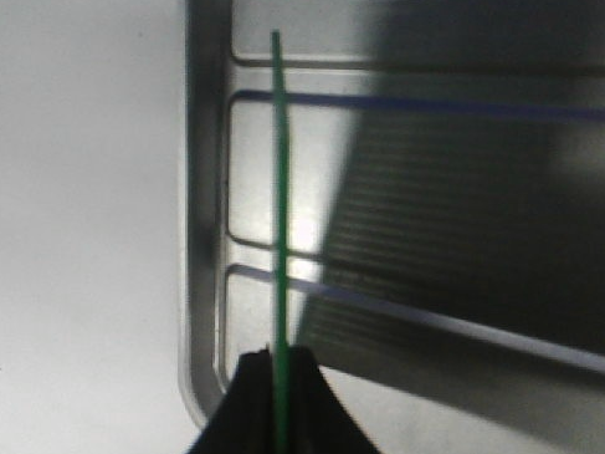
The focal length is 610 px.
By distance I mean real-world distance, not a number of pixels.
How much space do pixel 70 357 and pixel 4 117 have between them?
8.5 centimetres

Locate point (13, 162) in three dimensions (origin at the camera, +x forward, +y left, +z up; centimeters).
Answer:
(20.6, 9.9, 2.2)

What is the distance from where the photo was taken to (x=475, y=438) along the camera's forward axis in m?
0.131

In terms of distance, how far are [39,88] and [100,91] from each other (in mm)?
29

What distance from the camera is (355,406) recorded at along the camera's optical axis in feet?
0.474

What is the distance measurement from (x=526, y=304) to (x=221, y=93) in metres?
0.083

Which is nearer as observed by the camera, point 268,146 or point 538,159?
point 538,159

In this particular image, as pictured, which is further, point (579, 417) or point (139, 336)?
point (139, 336)

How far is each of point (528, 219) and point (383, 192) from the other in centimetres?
2.9

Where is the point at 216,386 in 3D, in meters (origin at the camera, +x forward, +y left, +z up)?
(0.168, 0.024, -0.044)

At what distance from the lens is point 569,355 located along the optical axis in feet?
0.386

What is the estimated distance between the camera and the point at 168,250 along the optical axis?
174mm

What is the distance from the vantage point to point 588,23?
107 millimetres

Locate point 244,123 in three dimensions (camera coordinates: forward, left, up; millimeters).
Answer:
(148, 14, 25)

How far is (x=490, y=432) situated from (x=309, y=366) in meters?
0.048

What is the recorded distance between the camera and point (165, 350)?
182 millimetres

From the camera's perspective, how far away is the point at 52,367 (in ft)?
0.708

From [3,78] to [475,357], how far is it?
17.1 centimetres

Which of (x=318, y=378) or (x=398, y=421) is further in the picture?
(x=398, y=421)

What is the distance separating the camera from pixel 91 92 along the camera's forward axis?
7.04 inches

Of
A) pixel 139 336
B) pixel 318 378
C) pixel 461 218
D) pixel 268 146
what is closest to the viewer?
pixel 318 378

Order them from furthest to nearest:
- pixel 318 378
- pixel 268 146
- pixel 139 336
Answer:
pixel 139 336 > pixel 268 146 > pixel 318 378

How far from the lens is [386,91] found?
0.416ft
